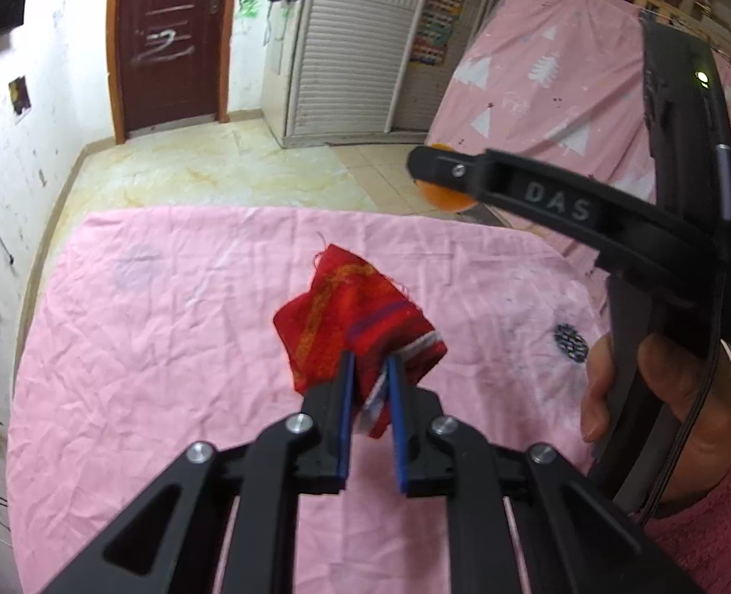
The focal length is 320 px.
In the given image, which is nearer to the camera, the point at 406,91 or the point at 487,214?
the point at 487,214

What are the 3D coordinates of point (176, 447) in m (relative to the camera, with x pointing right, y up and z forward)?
(-0.114, -0.091, 0.153)

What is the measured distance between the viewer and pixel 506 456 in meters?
0.070

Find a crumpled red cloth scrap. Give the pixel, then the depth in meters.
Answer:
(345, 314), 0.130 meters

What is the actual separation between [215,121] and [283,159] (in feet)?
2.736

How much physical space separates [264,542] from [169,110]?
2596mm

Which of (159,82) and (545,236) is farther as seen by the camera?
(159,82)

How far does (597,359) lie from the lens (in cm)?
11.2

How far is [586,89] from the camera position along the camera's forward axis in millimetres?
878

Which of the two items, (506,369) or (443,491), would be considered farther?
(506,369)

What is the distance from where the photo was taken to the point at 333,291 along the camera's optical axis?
0.137 metres

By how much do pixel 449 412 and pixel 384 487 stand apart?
0.070 meters

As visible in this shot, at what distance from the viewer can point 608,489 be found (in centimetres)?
10.1

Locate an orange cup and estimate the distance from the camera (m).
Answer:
(444, 197), 0.155 m

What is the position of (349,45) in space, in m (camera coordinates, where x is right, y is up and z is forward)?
(-0.100, 1.460, 1.443)

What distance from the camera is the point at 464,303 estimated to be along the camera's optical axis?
0.274 metres

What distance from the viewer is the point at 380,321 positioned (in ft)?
0.419

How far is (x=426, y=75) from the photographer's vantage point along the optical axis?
6.087 feet

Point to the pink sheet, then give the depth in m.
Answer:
(183, 356), 0.191 m

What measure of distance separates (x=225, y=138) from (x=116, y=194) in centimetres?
83.3
